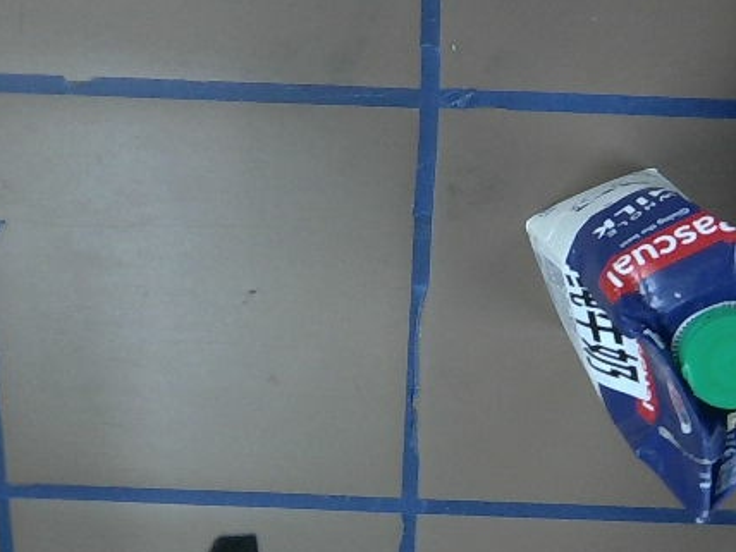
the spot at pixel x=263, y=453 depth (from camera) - 47.5 cm
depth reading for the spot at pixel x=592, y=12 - 39.2 cm
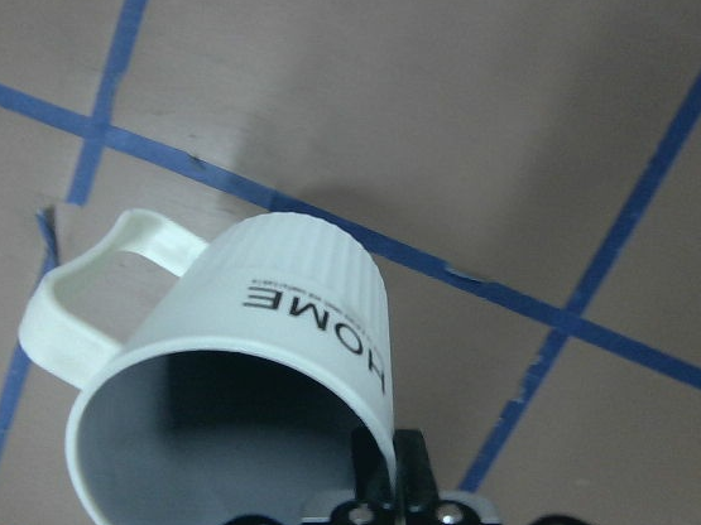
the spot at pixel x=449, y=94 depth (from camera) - 26.4 cm
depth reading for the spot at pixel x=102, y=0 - 26.2 cm
